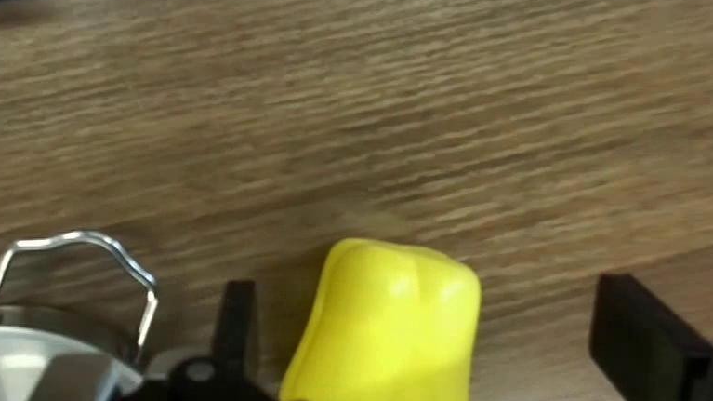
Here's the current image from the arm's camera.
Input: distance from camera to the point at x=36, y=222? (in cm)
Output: 17.4 centimeters
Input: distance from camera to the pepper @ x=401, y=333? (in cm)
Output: 16.0 centimeters
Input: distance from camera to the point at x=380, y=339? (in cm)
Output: 16.0 centimeters
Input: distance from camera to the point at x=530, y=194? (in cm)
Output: 20.6 centimeters
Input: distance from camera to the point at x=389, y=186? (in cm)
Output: 19.6 centimeters
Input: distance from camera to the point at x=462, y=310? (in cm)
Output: 16.6 centimeters
